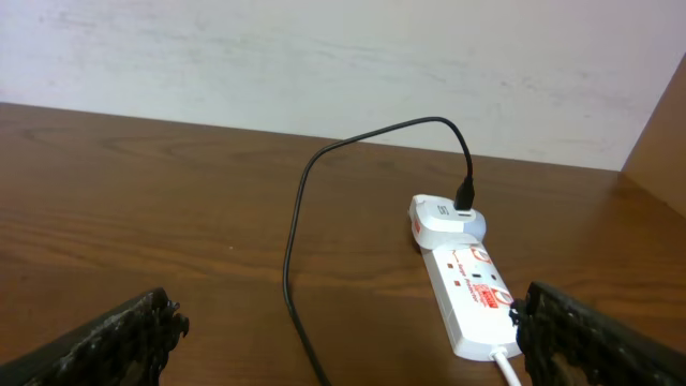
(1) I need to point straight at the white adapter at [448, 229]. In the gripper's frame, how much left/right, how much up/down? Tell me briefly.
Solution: The gripper should go 4.1 inches right and 4.1 inches down.
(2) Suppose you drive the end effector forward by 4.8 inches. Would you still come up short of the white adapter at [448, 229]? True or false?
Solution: True.
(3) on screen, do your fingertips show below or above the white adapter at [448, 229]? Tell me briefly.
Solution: In the photo, the fingertips are below the white adapter at [448, 229].
